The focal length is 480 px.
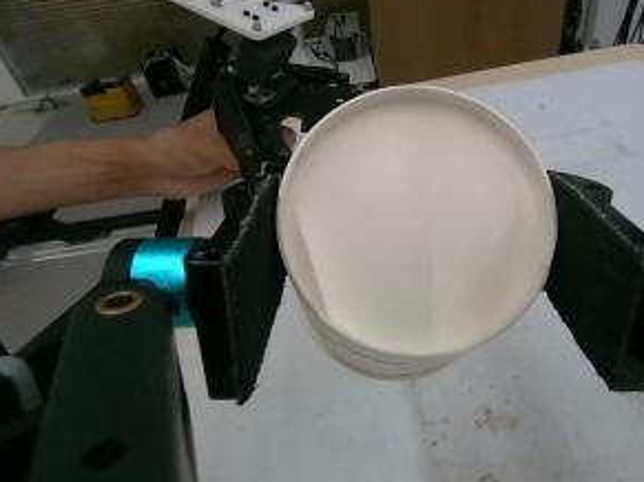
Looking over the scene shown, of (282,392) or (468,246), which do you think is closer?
(468,246)

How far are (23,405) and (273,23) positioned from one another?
288 mm

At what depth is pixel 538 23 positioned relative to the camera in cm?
177.9

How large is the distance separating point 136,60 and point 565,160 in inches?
85.99

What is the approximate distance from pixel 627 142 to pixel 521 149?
1.254ft

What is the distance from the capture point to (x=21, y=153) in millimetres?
390

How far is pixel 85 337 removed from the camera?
6.7 centimetres

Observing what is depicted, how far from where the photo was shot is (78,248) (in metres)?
1.43

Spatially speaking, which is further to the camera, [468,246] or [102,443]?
[468,246]

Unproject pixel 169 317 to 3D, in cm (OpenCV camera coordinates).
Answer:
(-2.2, 1.1, 7.3)

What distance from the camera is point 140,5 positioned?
6.709 ft

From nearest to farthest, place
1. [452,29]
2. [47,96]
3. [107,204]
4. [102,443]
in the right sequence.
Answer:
[102,443] < [107,204] < [452,29] < [47,96]

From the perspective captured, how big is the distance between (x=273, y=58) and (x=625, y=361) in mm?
312

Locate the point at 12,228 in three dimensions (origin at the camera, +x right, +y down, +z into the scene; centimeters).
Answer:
(-24.6, -1.0, 41.2)

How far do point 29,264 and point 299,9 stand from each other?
1387 mm

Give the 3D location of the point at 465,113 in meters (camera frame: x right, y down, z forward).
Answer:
(0.032, -0.028, 0.103)

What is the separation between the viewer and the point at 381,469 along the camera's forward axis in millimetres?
233

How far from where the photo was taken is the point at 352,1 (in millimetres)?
2122

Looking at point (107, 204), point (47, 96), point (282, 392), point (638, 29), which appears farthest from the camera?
point (47, 96)

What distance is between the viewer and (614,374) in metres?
0.08

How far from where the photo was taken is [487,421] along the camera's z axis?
0.24 meters

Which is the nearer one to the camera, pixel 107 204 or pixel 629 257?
pixel 629 257

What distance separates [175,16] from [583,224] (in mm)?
2299
